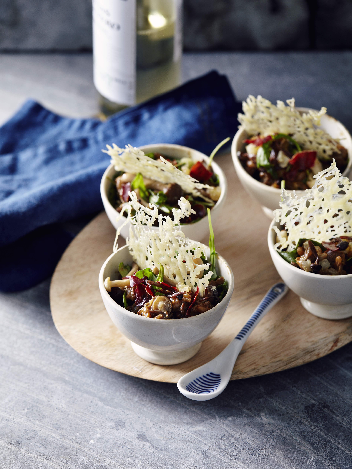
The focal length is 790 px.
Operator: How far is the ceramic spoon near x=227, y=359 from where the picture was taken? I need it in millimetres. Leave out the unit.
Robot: 580
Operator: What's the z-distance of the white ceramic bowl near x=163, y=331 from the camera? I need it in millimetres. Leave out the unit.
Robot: 534
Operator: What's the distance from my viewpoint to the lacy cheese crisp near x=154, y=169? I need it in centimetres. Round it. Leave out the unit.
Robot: 64
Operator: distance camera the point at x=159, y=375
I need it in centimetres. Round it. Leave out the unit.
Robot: 58
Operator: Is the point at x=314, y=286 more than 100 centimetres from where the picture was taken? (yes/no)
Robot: no
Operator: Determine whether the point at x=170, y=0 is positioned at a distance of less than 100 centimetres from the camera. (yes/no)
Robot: yes
